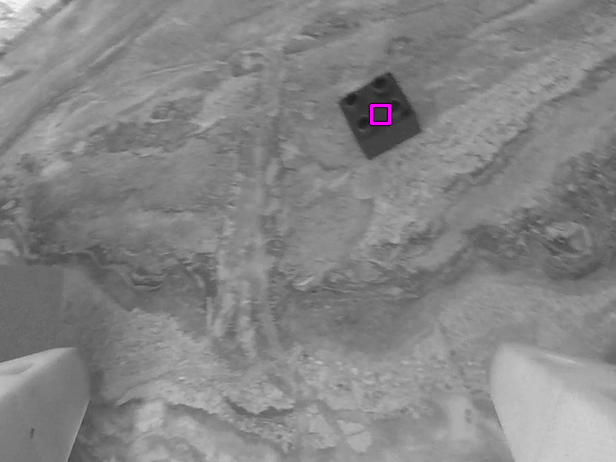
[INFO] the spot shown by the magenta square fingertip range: 0.148 m
